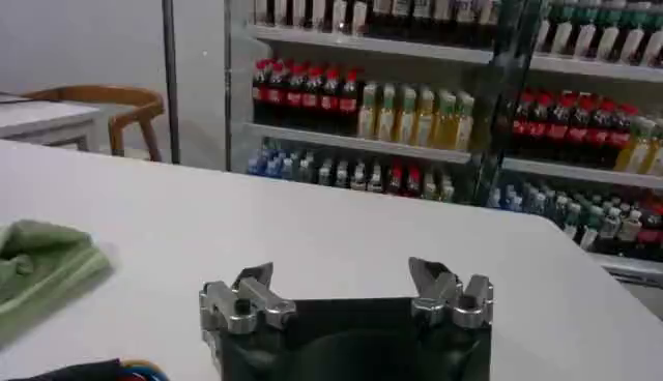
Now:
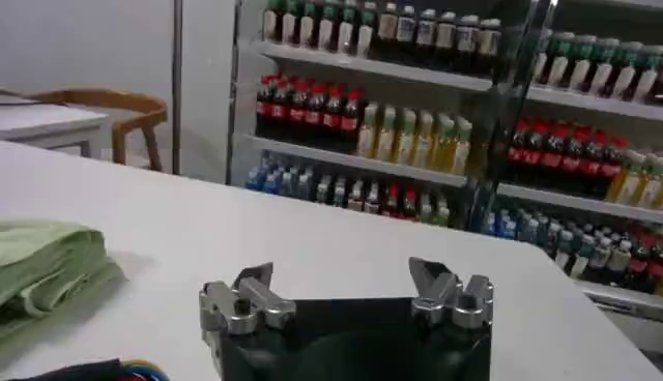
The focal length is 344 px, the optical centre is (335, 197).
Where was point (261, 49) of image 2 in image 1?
[254, 32]
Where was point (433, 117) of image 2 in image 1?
[434, 93]
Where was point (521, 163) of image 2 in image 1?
[526, 136]
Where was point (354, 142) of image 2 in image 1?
[354, 123]
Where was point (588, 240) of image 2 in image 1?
[597, 211]
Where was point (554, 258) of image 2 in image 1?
[564, 230]
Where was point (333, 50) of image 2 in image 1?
[327, 29]
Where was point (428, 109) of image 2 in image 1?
[428, 85]
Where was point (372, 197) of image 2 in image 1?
[375, 178]
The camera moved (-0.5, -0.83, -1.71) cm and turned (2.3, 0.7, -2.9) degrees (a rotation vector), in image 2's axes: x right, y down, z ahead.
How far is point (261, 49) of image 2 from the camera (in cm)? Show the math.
In image 1: (254, 32)
Lens distortion: small
Corrected for the turn = (254, 32) rotated by (-2.3, -0.7, 2.9) degrees = (259, 44)
Parallax in y = 44 − 49 = -5 px, too small to triangulate
Estimated depth ≈ 128.4 cm
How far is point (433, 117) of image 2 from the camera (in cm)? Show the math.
In image 1: (434, 93)
Lens distortion: small
Corrected for the turn = (434, 93) rotated by (-2.3, -0.7, 2.9) degrees = (433, 113)
Parallax in y = 113 − 117 = -4 px, too small to triangulate
Estimated depth ≈ 137.7 cm
